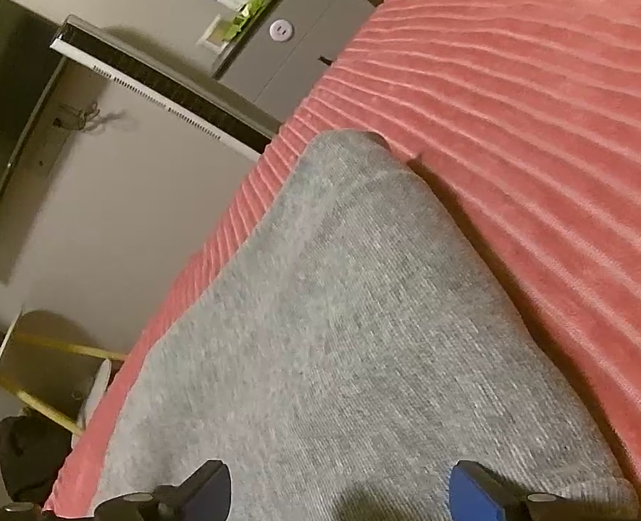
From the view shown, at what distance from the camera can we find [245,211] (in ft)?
1.696

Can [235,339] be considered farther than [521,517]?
Yes

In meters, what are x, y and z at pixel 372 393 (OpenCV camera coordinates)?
(0.017, 0.042, 0.168)

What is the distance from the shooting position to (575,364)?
0.154 meters

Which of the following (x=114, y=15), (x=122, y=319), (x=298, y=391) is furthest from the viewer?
(x=122, y=319)

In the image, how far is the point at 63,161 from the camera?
178.5 cm

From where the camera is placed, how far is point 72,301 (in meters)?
2.031

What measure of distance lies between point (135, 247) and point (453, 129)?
186.7 centimetres

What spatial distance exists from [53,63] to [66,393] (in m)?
1.418

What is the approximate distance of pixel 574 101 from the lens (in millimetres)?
215

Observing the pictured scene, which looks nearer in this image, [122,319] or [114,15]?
[114,15]

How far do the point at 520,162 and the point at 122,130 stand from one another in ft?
5.878

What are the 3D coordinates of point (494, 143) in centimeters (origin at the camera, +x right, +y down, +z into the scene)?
(8.2, -5.9, 24.8)

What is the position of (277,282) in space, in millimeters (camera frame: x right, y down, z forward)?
(-20, 10, 249)

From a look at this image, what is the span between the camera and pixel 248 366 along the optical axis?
0.780ft

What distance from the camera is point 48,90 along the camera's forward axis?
1581mm

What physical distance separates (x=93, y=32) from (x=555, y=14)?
1.450 metres

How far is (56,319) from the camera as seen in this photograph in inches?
80.60

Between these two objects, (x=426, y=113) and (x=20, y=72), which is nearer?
(x=426, y=113)

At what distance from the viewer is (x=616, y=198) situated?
0.563 ft

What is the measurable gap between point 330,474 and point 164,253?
6.392ft

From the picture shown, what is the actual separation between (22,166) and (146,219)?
0.530 m

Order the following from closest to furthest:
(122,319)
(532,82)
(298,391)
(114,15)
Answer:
1. (298,391)
2. (532,82)
3. (114,15)
4. (122,319)
